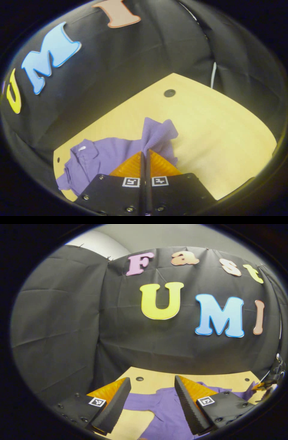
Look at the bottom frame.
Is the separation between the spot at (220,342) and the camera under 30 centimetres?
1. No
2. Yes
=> 1
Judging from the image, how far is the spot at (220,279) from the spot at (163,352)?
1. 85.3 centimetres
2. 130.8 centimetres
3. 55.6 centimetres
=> 1
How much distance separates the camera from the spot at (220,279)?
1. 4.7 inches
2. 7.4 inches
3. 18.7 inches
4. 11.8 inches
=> 3
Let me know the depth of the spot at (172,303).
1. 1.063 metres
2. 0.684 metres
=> 2
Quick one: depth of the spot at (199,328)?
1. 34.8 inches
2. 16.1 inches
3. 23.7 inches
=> 3
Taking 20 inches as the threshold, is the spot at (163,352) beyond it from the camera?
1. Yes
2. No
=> 1
